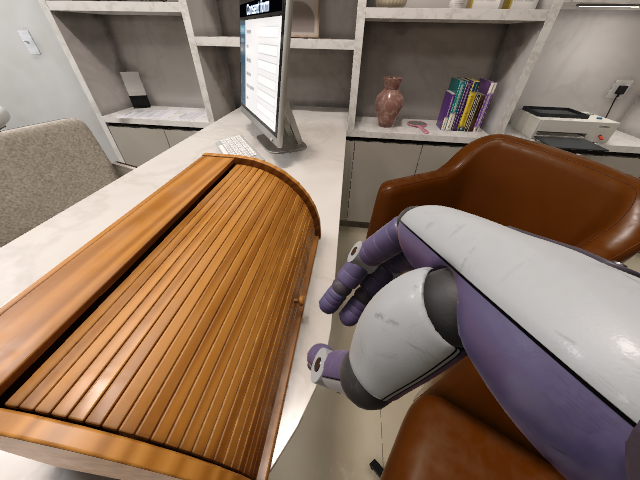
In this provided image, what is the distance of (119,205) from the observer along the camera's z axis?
66.3 centimetres

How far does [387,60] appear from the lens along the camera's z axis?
1412 mm

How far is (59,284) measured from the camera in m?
0.230

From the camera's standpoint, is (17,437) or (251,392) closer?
(17,437)

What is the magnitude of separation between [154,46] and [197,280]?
6.396 feet

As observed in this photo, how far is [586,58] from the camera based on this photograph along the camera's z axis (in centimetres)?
129.9

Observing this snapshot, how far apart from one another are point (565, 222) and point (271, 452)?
3.468 feet

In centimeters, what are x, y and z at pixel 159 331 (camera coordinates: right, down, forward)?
(-14.1, 8.0, 22.0)

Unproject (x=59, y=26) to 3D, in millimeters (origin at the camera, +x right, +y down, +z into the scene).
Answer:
(-1303, -1068, 1252)

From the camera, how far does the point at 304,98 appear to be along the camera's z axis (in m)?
1.588

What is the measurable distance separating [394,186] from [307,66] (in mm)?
1010

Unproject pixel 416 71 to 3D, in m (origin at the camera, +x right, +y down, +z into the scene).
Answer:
(0.550, -0.960, 1.426)

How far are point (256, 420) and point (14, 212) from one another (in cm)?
134.6

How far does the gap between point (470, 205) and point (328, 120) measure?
2.725ft

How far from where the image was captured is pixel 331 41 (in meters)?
1.143

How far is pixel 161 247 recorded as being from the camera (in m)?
0.287

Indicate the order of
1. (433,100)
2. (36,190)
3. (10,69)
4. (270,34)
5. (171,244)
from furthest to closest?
(10,69) → (433,100) → (36,190) → (270,34) → (171,244)

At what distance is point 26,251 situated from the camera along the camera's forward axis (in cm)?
52.1

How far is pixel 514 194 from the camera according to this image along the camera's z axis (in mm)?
967

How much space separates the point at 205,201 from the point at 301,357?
0.872 feet

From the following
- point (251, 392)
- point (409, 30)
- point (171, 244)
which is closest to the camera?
point (251, 392)

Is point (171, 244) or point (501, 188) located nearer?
point (171, 244)

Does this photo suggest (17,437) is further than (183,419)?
No
